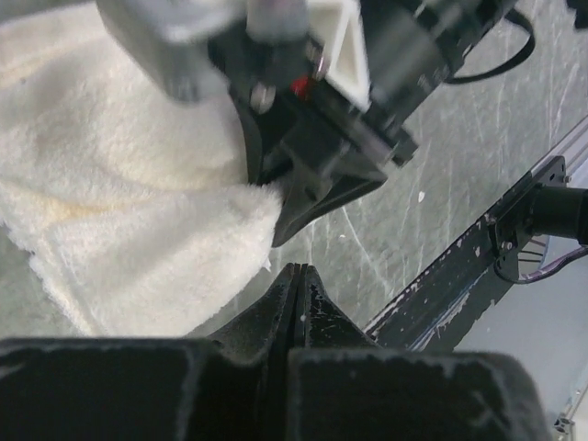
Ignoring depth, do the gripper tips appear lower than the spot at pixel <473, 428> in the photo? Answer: No.
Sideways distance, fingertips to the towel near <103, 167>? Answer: For the towel near <103, 167>: 9.7 centimetres left.
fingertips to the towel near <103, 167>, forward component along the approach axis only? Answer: 5.8 centimetres or so.
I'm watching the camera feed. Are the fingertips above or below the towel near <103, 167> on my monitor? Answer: In the photo, the fingertips are below the towel near <103, 167>.
